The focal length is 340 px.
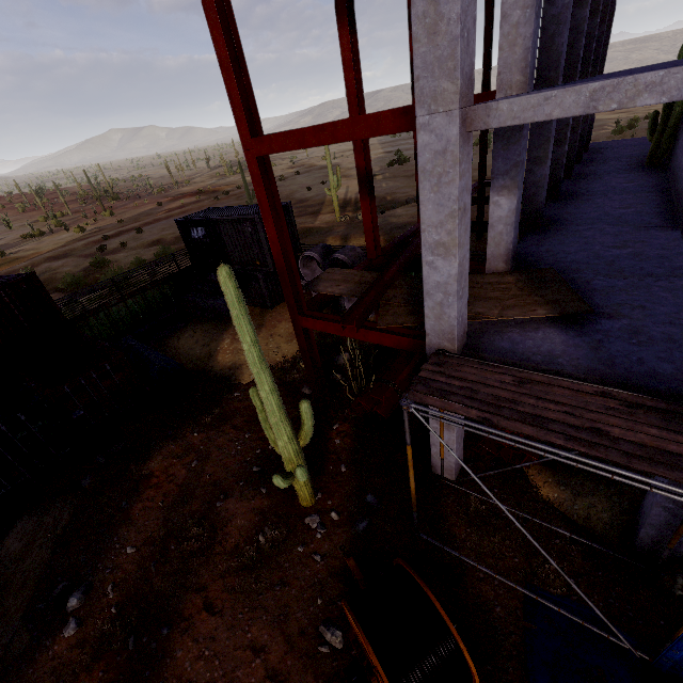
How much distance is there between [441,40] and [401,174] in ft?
231

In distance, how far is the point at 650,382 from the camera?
5.24 metres

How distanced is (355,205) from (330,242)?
28175 mm

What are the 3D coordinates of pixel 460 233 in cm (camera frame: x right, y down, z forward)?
(187, -171, 538)

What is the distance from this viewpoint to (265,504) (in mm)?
8688

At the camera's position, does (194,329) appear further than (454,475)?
Yes

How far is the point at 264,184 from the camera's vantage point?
24.2 feet

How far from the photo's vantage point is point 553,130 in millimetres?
10312

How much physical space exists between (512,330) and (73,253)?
220 feet

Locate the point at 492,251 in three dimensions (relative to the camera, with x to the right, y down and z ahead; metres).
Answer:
(3.98, -2.38, 9.01)

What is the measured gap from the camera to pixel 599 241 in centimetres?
994

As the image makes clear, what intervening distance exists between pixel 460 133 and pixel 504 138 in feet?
13.1

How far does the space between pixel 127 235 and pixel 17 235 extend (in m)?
42.2

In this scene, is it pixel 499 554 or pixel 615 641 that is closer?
pixel 615 641

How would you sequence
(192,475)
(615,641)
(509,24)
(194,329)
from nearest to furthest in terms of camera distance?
(615,641) < (509,24) < (192,475) < (194,329)

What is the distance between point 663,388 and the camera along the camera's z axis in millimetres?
5094

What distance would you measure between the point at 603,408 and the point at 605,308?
11.3 ft

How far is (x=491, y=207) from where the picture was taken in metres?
8.48

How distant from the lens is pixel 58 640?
23.0ft

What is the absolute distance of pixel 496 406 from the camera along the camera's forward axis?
198 inches

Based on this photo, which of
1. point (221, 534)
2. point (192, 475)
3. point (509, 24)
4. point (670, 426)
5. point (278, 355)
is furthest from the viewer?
point (278, 355)

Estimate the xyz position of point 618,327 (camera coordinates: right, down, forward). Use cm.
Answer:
(527, -27, 650)
